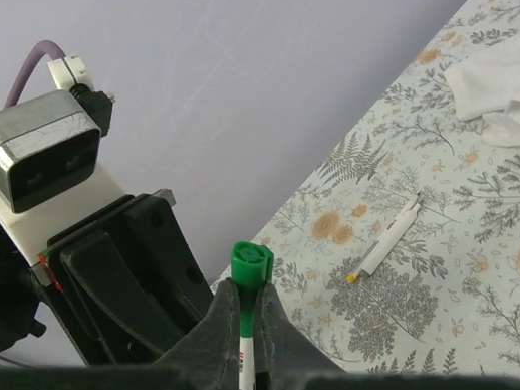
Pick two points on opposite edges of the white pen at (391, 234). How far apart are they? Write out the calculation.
True span ~ 12.0 cm
Edges: (353, 283), (418, 202)
Apparent span = sqrt((418 - 353)**2 + (283 - 202)**2) = 104 px
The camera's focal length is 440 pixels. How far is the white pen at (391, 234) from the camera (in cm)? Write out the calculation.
Depth = focal length * true span / apparent span = 440 * 12.0 / 104 = 50.8 cm
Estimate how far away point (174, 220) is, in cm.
21.7
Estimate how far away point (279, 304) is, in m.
0.123
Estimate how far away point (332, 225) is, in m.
0.599
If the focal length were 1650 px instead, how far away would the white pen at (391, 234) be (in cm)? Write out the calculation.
Depth = focal length * true span / apparent span = 1650 * 12.0 / 104 = 190.4 cm
